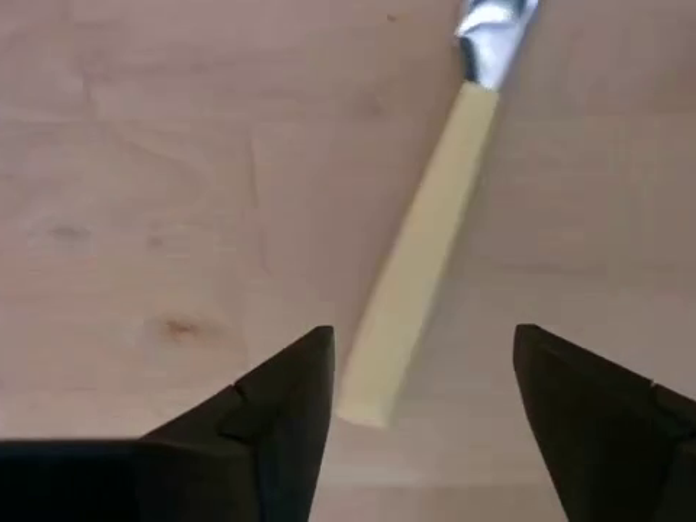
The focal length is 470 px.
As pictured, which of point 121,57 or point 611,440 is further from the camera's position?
point 121,57

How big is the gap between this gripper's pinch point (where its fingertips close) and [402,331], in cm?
4.8

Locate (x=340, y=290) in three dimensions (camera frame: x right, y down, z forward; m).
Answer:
(-0.002, 0.010, 0.156)

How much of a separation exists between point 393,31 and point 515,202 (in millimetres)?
60

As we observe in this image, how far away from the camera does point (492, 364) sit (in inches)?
6.35

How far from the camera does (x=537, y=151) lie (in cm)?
13.1

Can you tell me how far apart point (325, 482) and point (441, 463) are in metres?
0.049

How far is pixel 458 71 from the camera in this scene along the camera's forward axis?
0.409 feet

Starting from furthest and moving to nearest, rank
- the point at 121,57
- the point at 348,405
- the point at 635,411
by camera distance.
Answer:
the point at 348,405 > the point at 121,57 > the point at 635,411

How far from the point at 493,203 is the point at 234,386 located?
96 mm

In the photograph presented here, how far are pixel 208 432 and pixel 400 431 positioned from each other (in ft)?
0.429

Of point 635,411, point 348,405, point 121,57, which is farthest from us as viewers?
point 348,405

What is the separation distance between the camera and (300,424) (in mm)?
77

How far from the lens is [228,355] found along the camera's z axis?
172 mm

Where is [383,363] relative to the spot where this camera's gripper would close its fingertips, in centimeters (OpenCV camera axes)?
(-0.5, 1.6, 4.9)

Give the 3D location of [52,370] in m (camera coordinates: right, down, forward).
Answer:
(-0.112, 0.042, 0.183)

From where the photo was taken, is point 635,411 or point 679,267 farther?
point 679,267

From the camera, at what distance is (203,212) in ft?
0.493

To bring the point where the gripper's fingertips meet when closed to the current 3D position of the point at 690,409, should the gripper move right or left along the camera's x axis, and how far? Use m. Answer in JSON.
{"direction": "right", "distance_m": 0.030}

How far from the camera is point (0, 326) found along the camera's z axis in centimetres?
17.7

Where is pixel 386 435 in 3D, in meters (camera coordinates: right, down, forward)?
(0.015, 0.067, 0.179)

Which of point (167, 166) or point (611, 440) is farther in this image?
point (167, 166)

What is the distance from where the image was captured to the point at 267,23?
0.414 feet

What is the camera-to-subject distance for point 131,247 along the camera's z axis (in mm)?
158

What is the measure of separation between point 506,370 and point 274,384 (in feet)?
0.367

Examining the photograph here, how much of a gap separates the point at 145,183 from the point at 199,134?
0.025 meters

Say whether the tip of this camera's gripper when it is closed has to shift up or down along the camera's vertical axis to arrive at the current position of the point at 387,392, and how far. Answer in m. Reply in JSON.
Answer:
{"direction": "down", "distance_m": 0.026}
